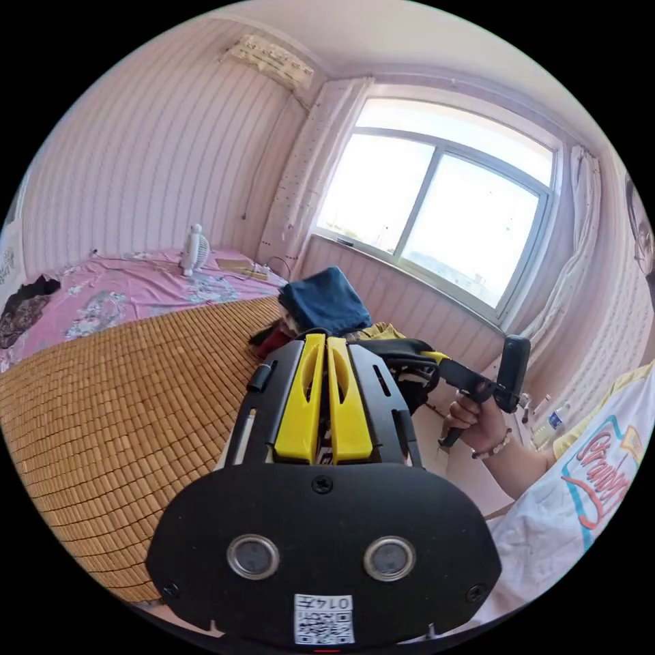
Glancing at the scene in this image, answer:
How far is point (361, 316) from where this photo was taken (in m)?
0.79

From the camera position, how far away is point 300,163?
159.9cm

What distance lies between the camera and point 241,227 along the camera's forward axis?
6.206 ft

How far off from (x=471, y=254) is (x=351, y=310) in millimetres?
1448

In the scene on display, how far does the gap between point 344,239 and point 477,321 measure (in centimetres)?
148.0

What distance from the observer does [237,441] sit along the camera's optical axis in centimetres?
6.0

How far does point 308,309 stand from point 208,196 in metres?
1.86

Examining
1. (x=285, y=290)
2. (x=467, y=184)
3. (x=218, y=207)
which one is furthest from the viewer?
(x=218, y=207)

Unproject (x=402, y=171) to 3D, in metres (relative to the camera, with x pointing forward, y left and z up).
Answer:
(1.400, -0.709, 1.589)

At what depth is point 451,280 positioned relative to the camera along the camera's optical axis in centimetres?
151.9

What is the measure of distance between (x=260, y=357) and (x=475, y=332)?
5.381 ft

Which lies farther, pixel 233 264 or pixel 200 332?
pixel 233 264

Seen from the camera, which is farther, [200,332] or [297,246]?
[297,246]

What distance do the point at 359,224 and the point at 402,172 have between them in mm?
717

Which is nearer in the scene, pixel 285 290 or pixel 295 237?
pixel 285 290

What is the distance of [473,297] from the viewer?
4.664 ft

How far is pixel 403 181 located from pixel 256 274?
1.64 m

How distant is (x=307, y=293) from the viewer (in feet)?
2.32

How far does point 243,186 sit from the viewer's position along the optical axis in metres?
1.58

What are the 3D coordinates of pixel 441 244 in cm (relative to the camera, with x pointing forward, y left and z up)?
(147.1, -102.3, 81.6)

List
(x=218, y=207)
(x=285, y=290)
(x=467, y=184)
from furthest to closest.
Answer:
(x=218, y=207)
(x=467, y=184)
(x=285, y=290)

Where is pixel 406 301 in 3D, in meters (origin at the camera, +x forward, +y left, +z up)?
(1.602, -0.680, 0.289)

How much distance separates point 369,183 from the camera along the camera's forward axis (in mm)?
1591
